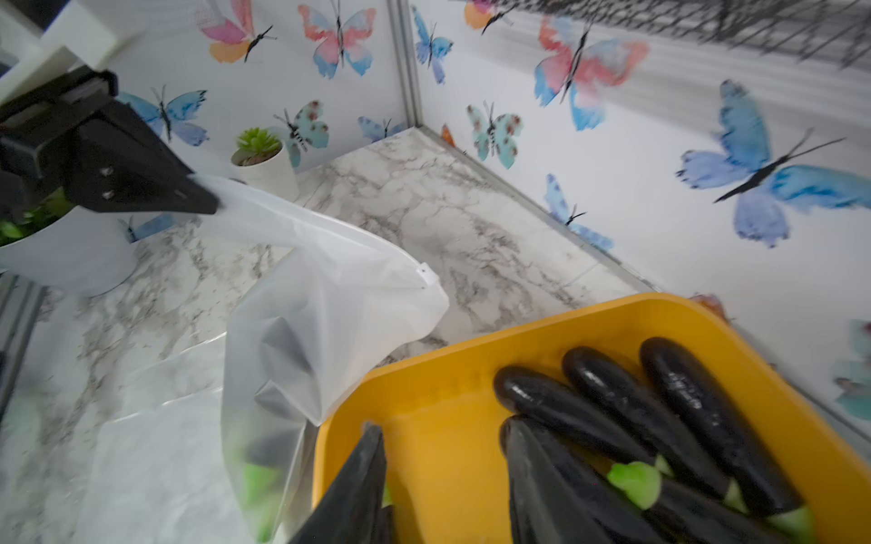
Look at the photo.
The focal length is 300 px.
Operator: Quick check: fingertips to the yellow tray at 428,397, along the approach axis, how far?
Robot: 0.152 meters
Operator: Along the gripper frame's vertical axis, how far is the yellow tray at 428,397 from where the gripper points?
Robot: down 0.149 meters
